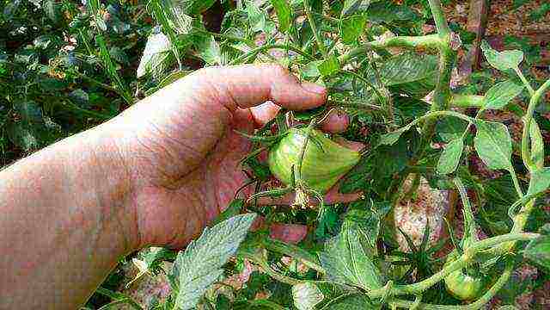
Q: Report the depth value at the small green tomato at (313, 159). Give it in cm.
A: 50.7 centimeters
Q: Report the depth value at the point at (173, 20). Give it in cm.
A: 52.2 centimeters
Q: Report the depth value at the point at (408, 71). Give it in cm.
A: 54.2 centimeters
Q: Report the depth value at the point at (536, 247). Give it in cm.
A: 41.2 centimeters
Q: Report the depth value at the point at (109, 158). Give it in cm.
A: 59.7 centimeters
